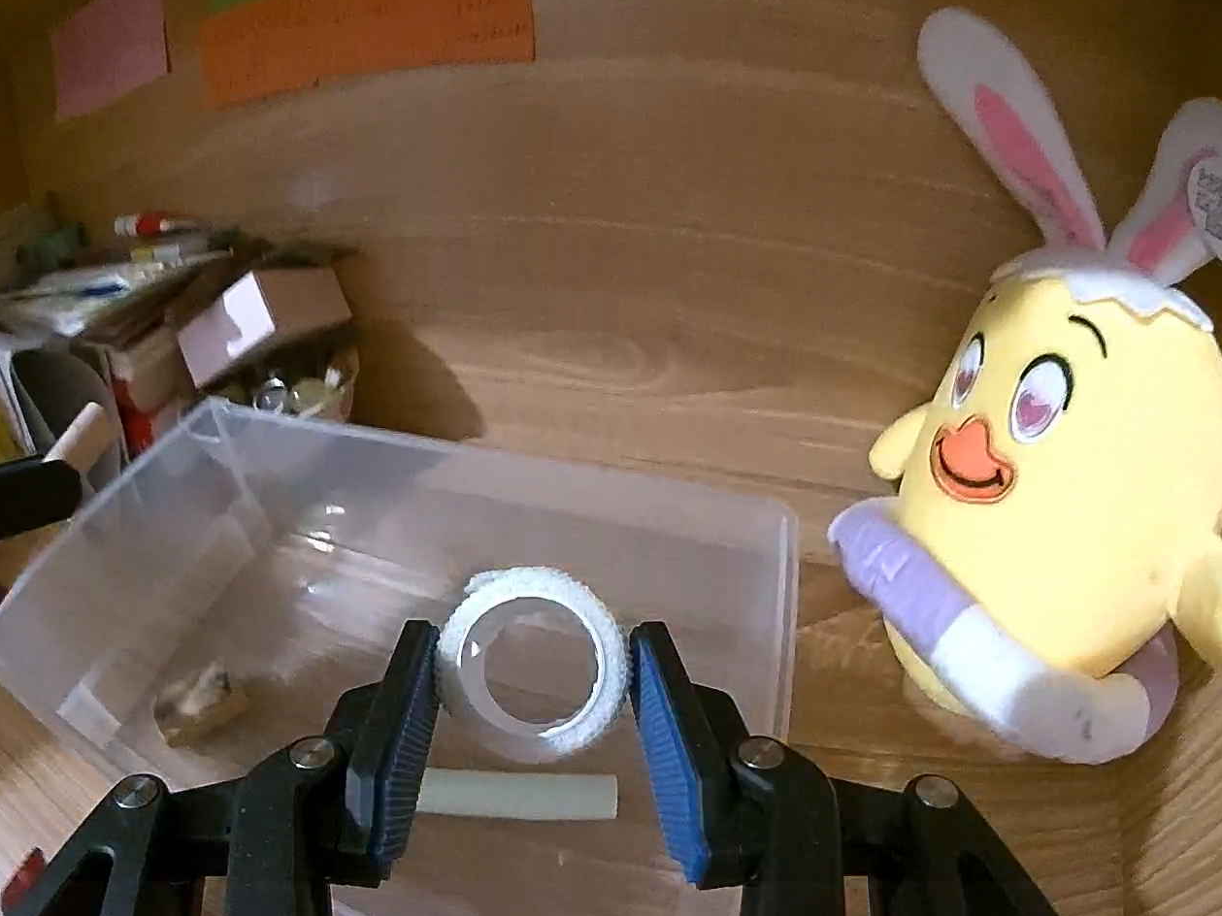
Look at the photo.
A puck slides from the yellow chick plush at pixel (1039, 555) horizontally toward the right border of the image. Will it go over the image's central vertical line?
no

In the camera image, which way does the gripper travel when it goes straight from the yellow chick plush over to the white tape roll: right or left?
left

